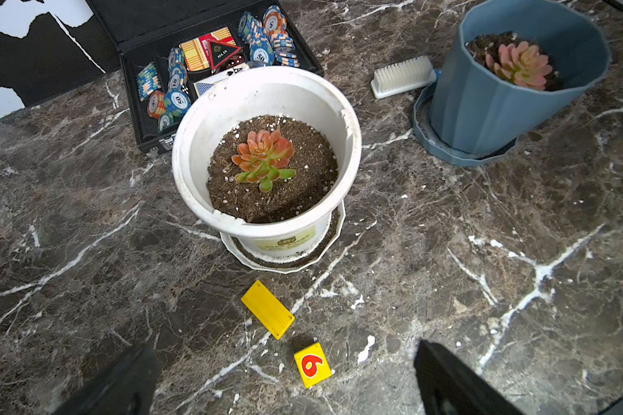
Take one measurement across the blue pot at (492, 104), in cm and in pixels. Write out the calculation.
True size ≈ 14.5 cm
Opposite edges: (472, 8), (543, 121)
Apparent size = √((543 - 472)² + (121 - 8)²) = 133 px
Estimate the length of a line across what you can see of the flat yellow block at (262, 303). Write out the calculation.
True size ≈ 5.9 cm
Opposite edges: (248, 289), (287, 329)
Apparent size = √((287 - 248)² + (329 - 289)²) = 56 px
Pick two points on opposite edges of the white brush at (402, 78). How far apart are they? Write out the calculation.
True size ≈ 4.0 cm
Opposite edges: (398, 63), (406, 91)
Apparent size = √((406 - 398)² + (91 - 63)²) = 29 px
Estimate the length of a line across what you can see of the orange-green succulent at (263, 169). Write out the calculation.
True size ≈ 5.7 cm
Opposite edges: (261, 130), (265, 191)
Apparent size = √((265 - 261)² + (191 - 130)²) = 61 px
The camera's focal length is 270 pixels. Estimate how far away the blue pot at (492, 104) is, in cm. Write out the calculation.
Depth = focal length × true size / apparent size = 270 × 14.5 / 133 = 29.4 cm
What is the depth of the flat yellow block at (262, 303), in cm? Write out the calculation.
Depth = focal length × true size / apparent size = 270 × 5.9 / 56 = 28.4 cm
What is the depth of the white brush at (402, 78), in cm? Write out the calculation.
Depth = focal length × true size / apparent size = 270 × 4.0 / 29 = 37.2 cm
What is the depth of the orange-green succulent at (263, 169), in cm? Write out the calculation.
Depth = focal length × true size / apparent size = 270 × 5.7 / 61 = 25.2 cm
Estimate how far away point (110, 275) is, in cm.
34.9
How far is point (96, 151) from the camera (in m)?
0.429
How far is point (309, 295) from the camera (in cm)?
31.9
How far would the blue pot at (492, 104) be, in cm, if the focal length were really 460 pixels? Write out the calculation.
Depth = focal length × true size / apparent size = 460 × 14.5 / 133 = 50.2 cm
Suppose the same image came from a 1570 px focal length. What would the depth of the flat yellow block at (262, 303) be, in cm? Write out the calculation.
Depth = focal length × true size / apparent size = 1570 × 5.9 / 56 = 165.4 cm
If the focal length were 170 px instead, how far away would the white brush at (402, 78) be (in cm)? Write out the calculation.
Depth = focal length × true size / apparent size = 170 × 4.0 / 29 = 23.4 cm
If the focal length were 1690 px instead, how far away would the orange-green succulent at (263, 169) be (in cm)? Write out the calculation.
Depth = focal length × true size / apparent size = 1690 × 5.7 / 61 = 157.9 cm
